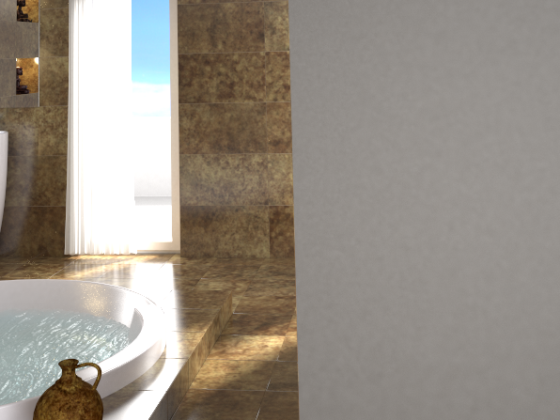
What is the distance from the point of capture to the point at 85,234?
20.0 ft

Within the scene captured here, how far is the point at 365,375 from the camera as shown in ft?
6.63

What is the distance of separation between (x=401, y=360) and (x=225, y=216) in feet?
13.2

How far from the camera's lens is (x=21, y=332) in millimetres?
4355

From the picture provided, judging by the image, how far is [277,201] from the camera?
5898 mm

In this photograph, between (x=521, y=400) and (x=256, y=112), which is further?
(x=256, y=112)

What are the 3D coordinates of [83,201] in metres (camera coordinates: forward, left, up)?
(6.03, 1.40, 0.07)

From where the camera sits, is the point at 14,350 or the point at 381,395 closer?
the point at 381,395

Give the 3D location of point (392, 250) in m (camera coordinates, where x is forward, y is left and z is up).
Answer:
(1.96, -0.26, -0.09)

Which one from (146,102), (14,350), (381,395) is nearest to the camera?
(381,395)

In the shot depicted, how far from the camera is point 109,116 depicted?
5928 millimetres

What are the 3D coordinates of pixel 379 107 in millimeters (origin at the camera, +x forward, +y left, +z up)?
(1903, -231, 231)

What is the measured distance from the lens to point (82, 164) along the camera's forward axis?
598cm

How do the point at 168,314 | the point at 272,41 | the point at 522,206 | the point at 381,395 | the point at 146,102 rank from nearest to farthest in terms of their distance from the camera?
the point at 522,206, the point at 381,395, the point at 168,314, the point at 272,41, the point at 146,102

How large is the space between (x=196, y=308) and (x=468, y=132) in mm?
2813

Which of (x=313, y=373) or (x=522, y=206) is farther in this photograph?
(x=313, y=373)

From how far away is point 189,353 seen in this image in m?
3.87

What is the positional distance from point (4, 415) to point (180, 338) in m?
1.02

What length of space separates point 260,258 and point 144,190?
307 cm

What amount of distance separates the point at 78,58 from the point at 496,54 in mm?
4536

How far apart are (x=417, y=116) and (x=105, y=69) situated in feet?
14.2

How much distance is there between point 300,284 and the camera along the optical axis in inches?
78.9

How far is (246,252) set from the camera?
599 cm
